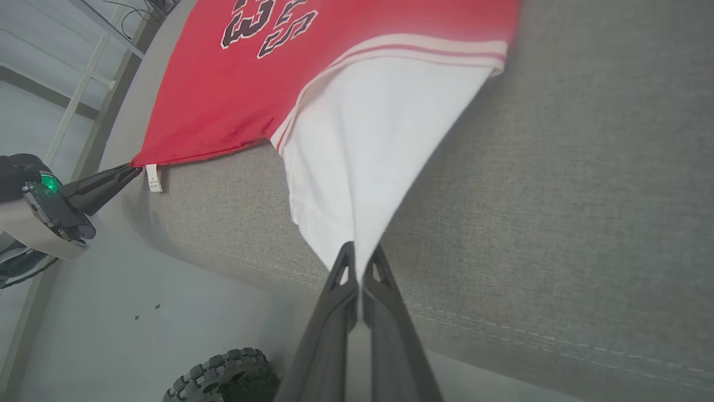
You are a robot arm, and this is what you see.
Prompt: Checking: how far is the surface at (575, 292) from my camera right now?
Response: About 10.2 centimetres.

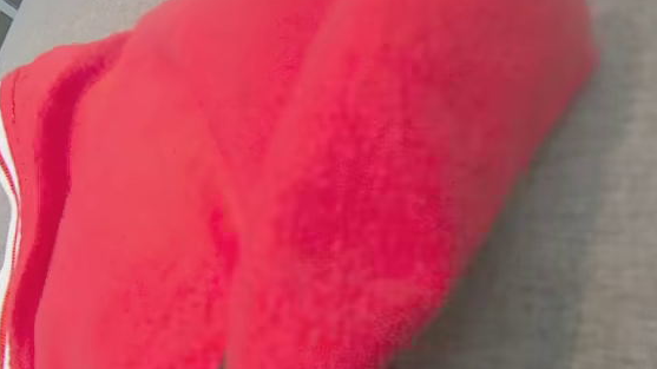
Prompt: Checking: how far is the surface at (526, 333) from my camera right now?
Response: About 9.4 centimetres.

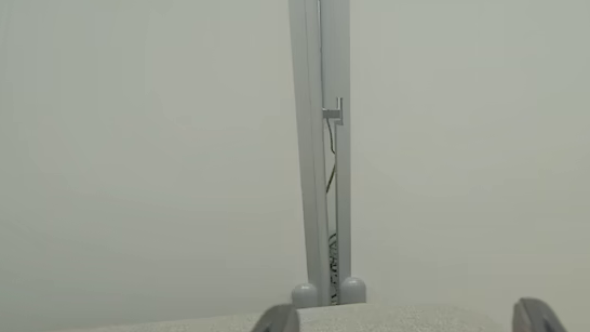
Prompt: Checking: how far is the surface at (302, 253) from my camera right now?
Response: About 73.7 centimetres.

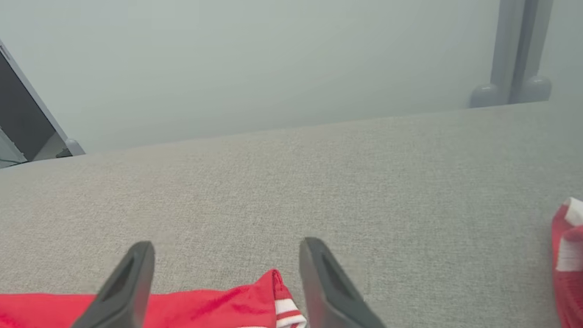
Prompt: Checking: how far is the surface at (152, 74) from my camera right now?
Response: About 69.5 centimetres.

